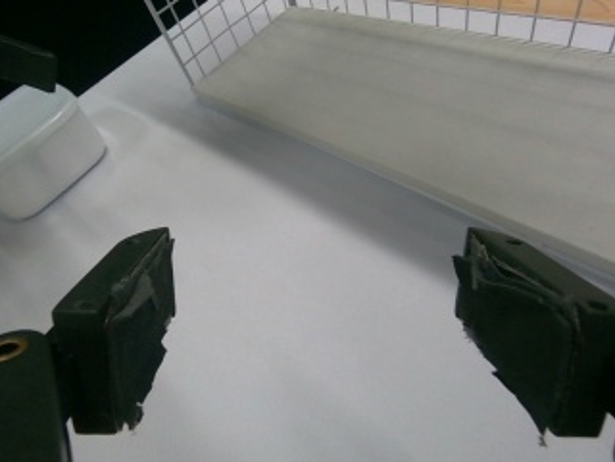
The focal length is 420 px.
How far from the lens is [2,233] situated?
0.375 metres

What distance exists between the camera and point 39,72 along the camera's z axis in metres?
0.244

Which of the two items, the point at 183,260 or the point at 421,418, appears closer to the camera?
the point at 421,418

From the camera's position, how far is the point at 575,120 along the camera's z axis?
26.5 centimetres

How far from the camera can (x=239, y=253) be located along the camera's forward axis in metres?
0.291

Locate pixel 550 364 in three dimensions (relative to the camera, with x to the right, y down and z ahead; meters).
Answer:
(0.041, 0.023, 0.073)

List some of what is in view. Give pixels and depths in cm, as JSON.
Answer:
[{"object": "small white rectangular tub", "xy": [22, 153], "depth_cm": 33.8}]

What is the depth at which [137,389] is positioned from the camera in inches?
2.93

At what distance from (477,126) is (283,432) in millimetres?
224

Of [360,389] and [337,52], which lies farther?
[337,52]

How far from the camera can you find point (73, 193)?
1.257 ft

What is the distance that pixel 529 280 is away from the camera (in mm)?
78

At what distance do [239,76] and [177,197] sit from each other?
141mm

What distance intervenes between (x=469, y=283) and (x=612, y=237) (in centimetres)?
16.9

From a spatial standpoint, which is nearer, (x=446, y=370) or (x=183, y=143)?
(x=446, y=370)

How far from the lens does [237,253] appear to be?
291 millimetres

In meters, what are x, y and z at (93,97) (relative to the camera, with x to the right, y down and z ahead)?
(-0.258, -0.161, 0.486)

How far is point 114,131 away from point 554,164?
39.4 centimetres
